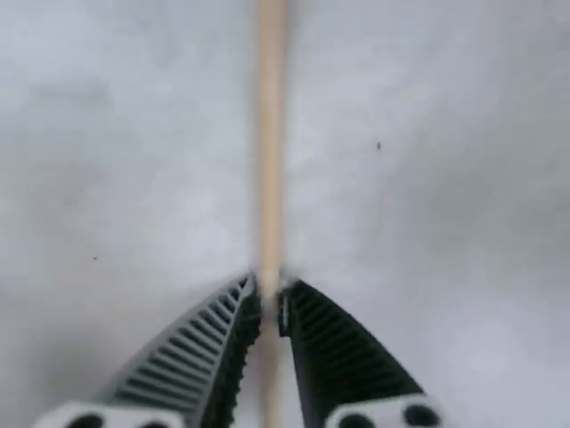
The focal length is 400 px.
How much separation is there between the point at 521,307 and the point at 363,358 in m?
0.077

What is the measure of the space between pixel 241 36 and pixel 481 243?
0.300ft

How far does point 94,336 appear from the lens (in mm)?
130

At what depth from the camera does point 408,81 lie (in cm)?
9.7

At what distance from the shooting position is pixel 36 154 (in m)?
0.098

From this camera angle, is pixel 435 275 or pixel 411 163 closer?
pixel 411 163

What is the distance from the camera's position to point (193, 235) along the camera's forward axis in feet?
0.372

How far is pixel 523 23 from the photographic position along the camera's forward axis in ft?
0.301

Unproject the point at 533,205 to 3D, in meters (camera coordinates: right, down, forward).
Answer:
(0.073, -0.002, 0.118)

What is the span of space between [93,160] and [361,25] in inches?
2.79

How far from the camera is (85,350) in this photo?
133 mm

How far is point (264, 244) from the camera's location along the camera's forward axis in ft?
0.385

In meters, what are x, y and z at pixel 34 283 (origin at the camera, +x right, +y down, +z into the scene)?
(-0.073, 0.020, 0.117)

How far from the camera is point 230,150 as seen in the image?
10.1cm

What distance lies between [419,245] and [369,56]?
0.192 feet

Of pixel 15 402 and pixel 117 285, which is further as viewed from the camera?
pixel 15 402

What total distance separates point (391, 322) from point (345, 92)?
0.081m

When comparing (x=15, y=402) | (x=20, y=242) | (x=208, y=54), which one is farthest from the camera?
(x=15, y=402)

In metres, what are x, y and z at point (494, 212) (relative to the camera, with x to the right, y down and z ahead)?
(0.061, 0.000, 0.118)

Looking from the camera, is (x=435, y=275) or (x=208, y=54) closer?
(x=208, y=54)

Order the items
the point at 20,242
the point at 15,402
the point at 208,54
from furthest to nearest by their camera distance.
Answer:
the point at 15,402 > the point at 20,242 > the point at 208,54

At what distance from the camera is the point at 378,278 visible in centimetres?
12.8
